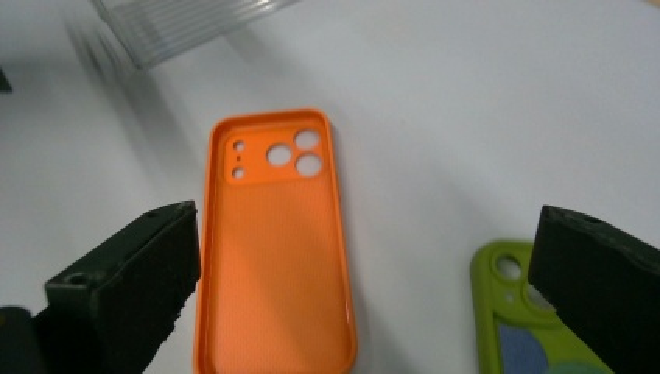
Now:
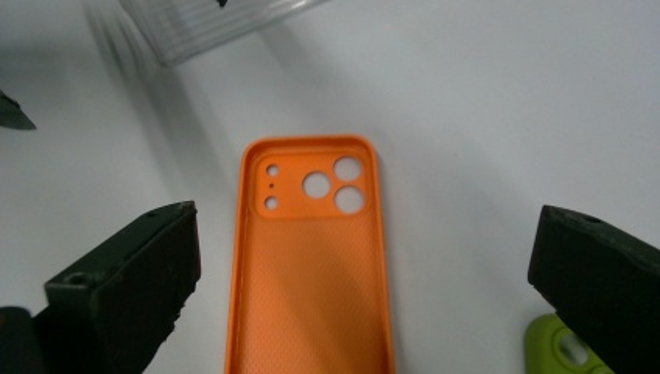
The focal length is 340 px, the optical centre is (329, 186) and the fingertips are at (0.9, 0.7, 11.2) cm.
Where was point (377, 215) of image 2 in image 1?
[332, 175]
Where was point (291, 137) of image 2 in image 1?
[254, 115]
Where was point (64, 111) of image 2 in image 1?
[47, 114]
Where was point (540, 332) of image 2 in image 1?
[480, 257]
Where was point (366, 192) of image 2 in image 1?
[323, 157]
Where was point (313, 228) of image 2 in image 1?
[276, 190]
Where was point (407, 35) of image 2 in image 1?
[357, 28]
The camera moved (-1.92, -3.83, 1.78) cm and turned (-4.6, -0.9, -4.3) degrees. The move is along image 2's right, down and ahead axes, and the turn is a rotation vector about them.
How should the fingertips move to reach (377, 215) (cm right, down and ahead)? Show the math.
In image 1: (332, 175)
Lens distortion: small
Corrected for the turn = (332, 175) rotated by (4.6, 0.9, 4.3) degrees = (339, 148)
Parallax in y = 148 - 215 = -67 px
Pixels from centre = 148 - 186 = -38 px
Depth = (focal length × move down - pixels from centre × move ahead) / parallax = (340 × (-3.83) - (-38) × 1.78) / (-67) = (-1302.2 - (-67.64)) / (-67) = -1234.56 / (-67) = 18.4 cm
Right of the camera = (x - centre x) × depth / focal length = (377 - 329) × 18.4 / 340 = 2.6 cm
Down from the camera = (y - centre y) × depth / focal length = (215 - 186) × 18.4 / 340 = 1.6 cm
Offset = (right, down, depth) - fingertips = (2.6, 1.6, 18.4) - (0.9, 0.7, 11.2) = (1.7, 0.9, 7.2) cm
Would the fingertips close on that exact spot? no
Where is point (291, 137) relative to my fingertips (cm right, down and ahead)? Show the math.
In image 1: (254, 115)
Lens distortion: small
Corrected for the turn = (254, 115) rotated by (4.6, 0.9, 4.3) degrees = (265, 81)
Parallax in y = 81 - 137 = -56 px
Pixels from centre = 81 - 186 = -105 px
Depth = (focal length × move down - pixels from centre × move ahead) / parallax = (340 × (-3.83) - (-105) × 1.78) / (-56) = (-1302.2 - (-186.9)) / (-56) = -1115.3 / (-56) = 19.9 cm
Right of the camera = (x - centre x) × depth / focal length = (291 - 329) × 19.9 / 340 = -2.2 cm
Down from the camera = (y - centre y) × depth / focal length = (137 - 186) × 19.9 / 340 = -2.9 cm
Offset = (right, down, depth) - fingertips = (-2.2, -2.9, 19.9) - (0.9, 0.7, 11.2) = (-3.1, -3.6, 8.7) cm
Would the fingertips close on that exact spot? no
